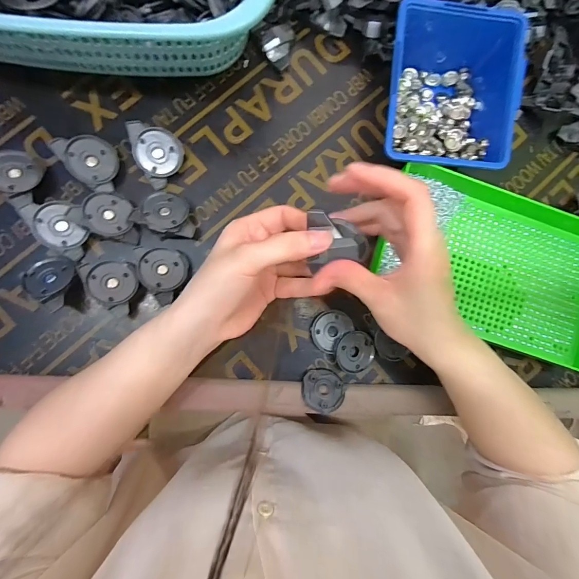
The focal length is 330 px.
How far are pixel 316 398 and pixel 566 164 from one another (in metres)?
0.383

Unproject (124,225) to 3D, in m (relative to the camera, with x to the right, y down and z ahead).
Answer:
(-0.156, -0.060, 0.310)

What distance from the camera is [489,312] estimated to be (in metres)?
0.339

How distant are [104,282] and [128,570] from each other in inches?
8.66

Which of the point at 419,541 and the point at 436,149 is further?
the point at 436,149

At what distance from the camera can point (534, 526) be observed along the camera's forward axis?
256 millimetres

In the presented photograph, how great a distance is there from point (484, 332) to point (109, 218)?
0.388 metres

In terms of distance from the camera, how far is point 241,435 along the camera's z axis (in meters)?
0.403

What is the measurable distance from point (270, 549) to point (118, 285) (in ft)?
0.819

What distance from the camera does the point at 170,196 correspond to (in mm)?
315

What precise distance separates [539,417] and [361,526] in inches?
7.34

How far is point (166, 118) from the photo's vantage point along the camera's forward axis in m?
0.332

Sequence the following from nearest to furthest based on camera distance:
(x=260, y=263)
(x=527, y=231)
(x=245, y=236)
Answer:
(x=260, y=263), (x=245, y=236), (x=527, y=231)

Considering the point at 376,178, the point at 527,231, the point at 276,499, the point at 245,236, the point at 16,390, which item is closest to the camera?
the point at 376,178

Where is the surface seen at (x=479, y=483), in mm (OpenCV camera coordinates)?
(196, 200, 337)

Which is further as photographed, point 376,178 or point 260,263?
point 260,263

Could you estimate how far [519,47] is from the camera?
0.303 metres

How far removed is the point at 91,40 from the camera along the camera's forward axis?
0.260 meters

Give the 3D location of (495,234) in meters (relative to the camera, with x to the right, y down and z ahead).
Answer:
(0.217, -0.058, 0.345)

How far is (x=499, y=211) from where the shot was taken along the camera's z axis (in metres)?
0.346

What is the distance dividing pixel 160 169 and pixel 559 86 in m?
0.441

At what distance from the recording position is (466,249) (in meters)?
0.340

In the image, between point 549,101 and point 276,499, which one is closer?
point 276,499
